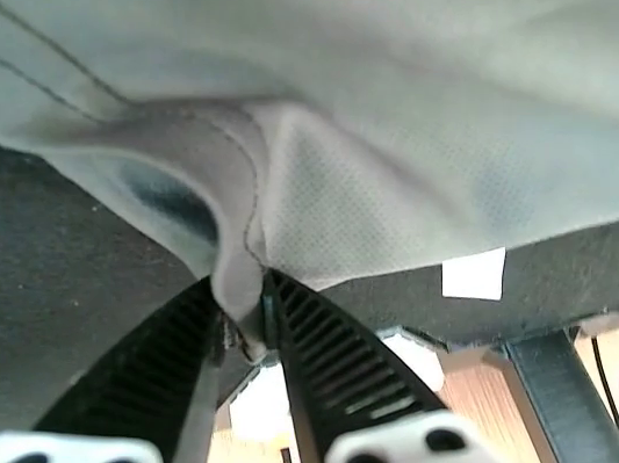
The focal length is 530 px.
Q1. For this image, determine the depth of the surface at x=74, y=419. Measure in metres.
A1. It's roughly 0.079 m from the lens.

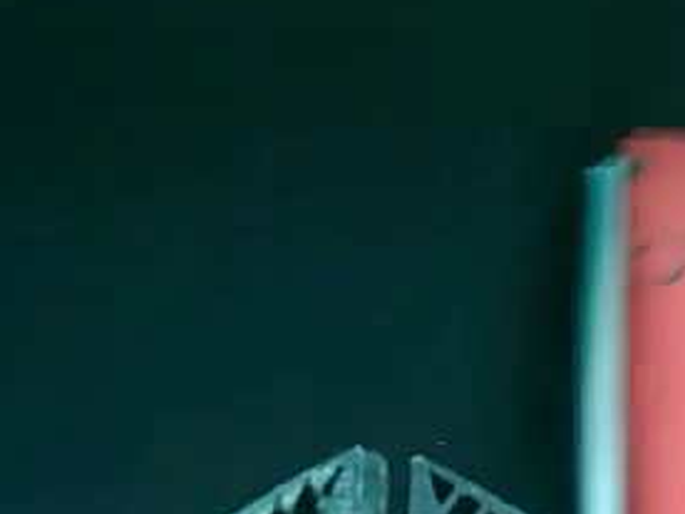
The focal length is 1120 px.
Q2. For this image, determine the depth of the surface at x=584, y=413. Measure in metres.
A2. It's roughly 0.344 m from the lens.

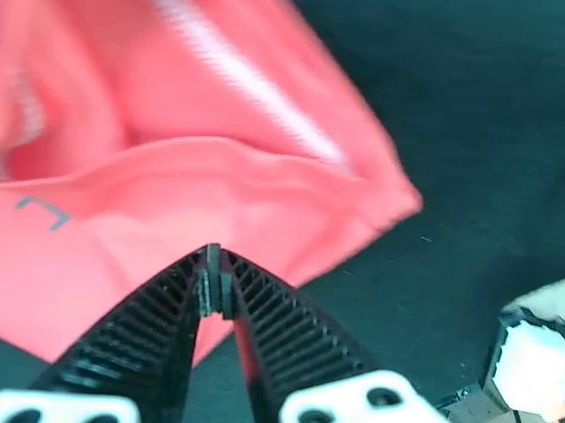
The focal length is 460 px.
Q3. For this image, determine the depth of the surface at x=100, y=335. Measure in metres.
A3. It's roughly 0.089 m from the lens.

